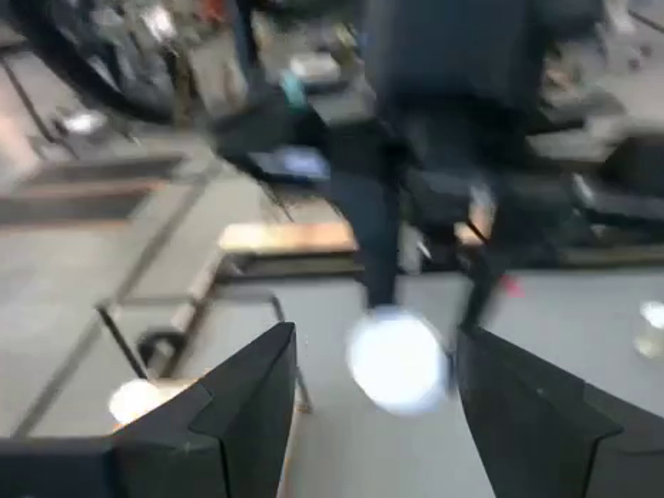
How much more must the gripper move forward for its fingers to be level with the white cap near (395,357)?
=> 0.7 in
